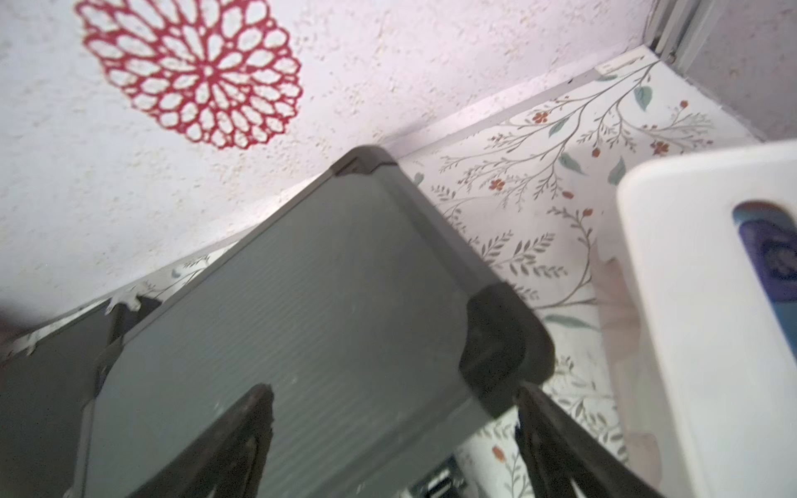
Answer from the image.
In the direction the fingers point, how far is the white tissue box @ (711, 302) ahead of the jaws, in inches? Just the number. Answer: 1.9
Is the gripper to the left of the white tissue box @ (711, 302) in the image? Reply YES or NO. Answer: YES
